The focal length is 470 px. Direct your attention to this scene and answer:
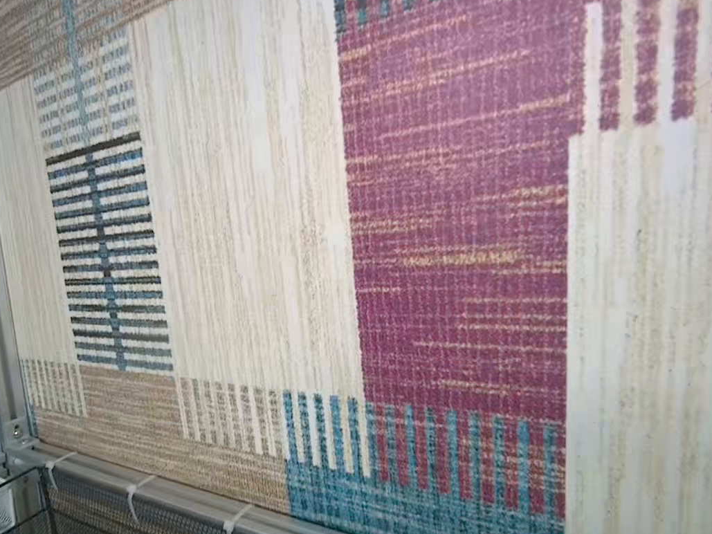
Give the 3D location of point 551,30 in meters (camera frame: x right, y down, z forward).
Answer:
(0.099, -0.115, 0.273)

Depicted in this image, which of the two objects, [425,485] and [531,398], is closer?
[531,398]

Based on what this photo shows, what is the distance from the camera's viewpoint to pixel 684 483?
0.276m

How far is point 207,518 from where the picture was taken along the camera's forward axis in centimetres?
38.7

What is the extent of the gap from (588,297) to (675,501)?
0.387 ft

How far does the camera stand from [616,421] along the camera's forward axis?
28.6 cm

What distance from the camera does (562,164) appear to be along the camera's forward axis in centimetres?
27.9

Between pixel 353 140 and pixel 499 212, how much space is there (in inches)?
4.08

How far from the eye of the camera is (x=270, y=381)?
1.255 ft

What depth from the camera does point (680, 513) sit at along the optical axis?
27.9cm

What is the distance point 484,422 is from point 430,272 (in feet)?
0.327

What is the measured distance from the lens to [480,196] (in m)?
0.297

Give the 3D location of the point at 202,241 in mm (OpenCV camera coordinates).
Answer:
(-133, -20, 392)

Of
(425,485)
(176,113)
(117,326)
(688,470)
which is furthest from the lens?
(117,326)

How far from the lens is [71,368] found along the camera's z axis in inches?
19.62

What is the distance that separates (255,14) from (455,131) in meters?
0.166

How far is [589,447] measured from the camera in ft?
0.962

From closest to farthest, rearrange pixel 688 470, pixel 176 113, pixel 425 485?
pixel 688 470 < pixel 425 485 < pixel 176 113

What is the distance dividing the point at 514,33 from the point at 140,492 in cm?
46.6

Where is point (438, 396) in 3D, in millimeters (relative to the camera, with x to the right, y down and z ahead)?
(55, 84, 326)

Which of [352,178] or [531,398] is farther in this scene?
[352,178]

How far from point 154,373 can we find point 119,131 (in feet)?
0.717

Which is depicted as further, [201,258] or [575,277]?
[201,258]
